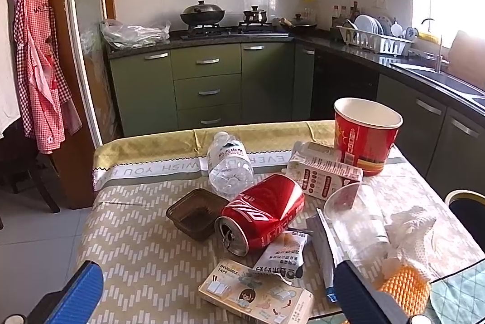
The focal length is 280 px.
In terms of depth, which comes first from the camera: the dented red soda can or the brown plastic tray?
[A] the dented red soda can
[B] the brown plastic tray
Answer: A
